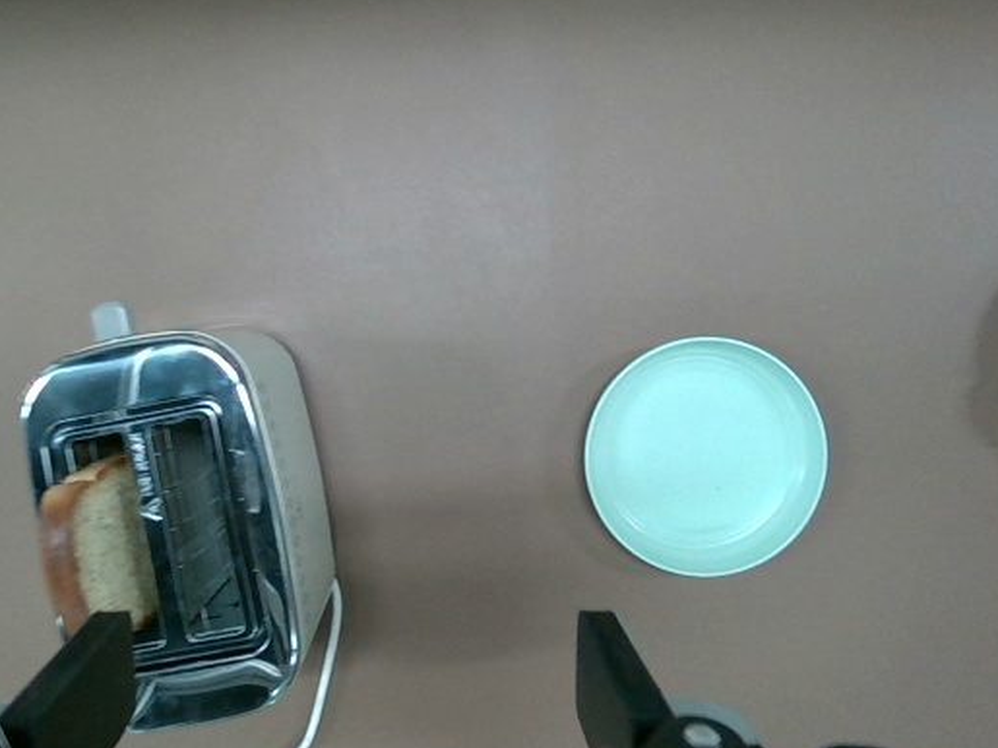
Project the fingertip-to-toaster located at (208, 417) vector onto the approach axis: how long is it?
The toaster located at (208, 417): 30.5cm.
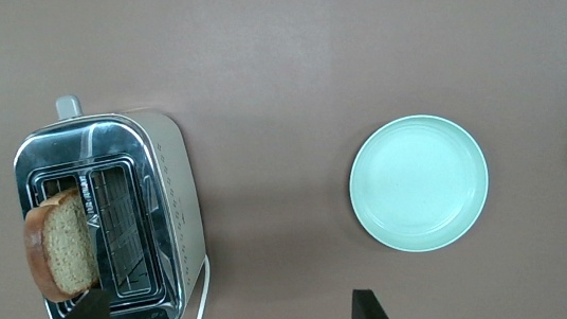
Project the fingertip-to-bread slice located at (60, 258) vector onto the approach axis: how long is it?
The bread slice located at (60, 258): 23.7cm.
